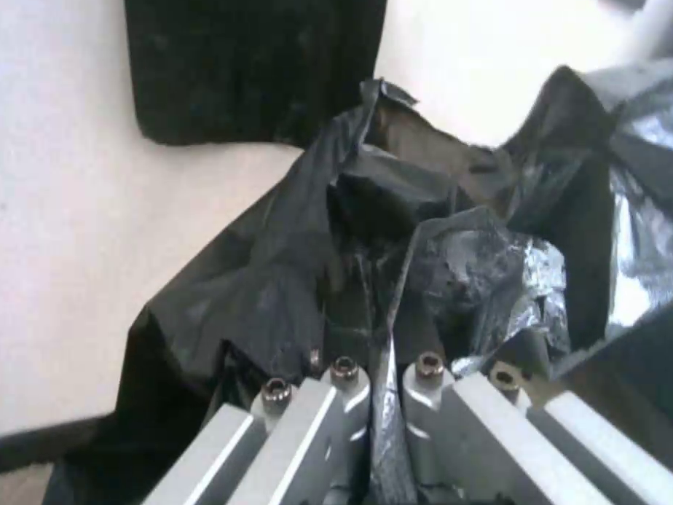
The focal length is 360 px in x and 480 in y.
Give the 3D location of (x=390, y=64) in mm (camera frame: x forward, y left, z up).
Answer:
(462, -71, 183)

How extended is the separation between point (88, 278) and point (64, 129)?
0.483 ft

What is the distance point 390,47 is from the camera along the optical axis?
17.74 inches

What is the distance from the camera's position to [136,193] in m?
0.42

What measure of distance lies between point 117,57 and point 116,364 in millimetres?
331

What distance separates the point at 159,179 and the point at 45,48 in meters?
0.14

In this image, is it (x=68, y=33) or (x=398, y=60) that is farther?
(x=398, y=60)

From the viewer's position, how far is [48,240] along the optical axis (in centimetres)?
39.9

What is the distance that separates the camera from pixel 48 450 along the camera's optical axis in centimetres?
52.6

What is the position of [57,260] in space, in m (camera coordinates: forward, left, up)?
(0.415, 0.325, -0.007)

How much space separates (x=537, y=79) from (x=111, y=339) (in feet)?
2.40

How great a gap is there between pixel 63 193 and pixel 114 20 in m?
0.15

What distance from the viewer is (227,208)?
1.543ft

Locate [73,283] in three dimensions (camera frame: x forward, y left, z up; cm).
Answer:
(43.5, 32.2, -2.9)

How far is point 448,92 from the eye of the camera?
52.3 cm

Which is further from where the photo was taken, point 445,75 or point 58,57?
point 445,75

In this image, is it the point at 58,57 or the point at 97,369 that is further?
the point at 97,369

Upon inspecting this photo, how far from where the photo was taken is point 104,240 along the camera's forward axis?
0.42 meters

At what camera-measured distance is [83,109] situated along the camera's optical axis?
0.35 meters

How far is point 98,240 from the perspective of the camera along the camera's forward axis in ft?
1.39

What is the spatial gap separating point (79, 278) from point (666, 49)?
1098 millimetres
